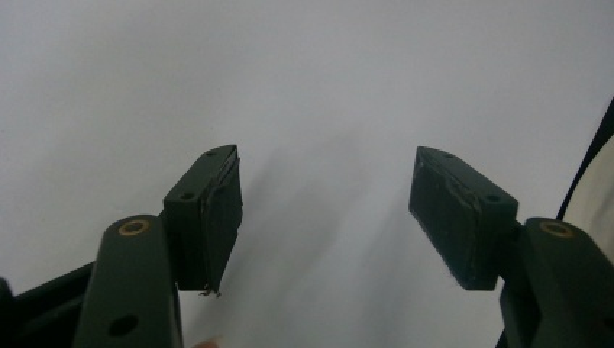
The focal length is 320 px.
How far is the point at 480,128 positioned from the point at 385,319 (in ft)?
0.321

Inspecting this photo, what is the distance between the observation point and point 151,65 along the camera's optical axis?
0.431 ft

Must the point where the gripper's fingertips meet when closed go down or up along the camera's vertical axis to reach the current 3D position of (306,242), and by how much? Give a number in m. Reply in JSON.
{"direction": "down", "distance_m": 0.033}

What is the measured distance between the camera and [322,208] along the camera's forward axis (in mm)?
132

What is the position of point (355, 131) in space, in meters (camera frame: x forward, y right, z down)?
(0.140, 0.021, -0.019)

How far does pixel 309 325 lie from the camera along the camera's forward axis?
0.408ft

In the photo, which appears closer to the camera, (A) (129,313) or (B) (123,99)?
(A) (129,313)

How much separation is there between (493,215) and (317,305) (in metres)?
0.079

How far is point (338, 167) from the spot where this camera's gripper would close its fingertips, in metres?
0.030

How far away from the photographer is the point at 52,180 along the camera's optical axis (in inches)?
4.69

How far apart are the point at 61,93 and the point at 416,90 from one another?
0.497ft

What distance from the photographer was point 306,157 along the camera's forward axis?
13.5 centimetres

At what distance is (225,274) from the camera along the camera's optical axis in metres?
0.123

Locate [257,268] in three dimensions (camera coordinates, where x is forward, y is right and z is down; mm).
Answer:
(125, -20, 38)

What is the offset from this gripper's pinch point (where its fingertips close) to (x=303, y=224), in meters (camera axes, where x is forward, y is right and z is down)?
(0.023, -0.006, 0.025)

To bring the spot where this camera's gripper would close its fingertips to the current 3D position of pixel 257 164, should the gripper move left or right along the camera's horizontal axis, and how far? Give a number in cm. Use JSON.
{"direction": "left", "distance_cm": 2.6}

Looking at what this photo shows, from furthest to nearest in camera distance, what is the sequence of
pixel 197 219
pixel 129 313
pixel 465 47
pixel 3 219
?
pixel 465 47, pixel 3 219, pixel 197 219, pixel 129 313

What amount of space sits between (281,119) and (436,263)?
91mm

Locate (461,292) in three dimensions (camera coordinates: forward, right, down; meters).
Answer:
(0.135, 0.067, 0.051)

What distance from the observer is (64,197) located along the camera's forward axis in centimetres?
11.9

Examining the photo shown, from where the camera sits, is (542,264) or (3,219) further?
(3,219)

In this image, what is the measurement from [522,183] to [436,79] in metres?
0.064

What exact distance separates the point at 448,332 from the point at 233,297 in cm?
9.1

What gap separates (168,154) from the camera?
12.7 cm

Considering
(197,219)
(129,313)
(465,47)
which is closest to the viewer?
(129,313)

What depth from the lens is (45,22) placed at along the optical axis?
128 millimetres
